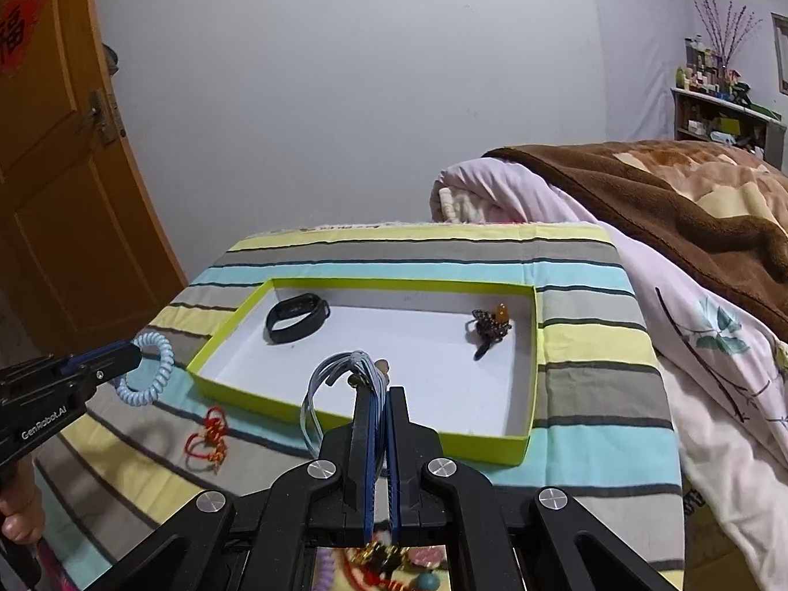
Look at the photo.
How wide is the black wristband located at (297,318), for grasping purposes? about 7.1 cm
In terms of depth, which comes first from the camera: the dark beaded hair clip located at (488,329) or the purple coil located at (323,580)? the purple coil
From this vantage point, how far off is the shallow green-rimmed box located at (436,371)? about 27.2 cm
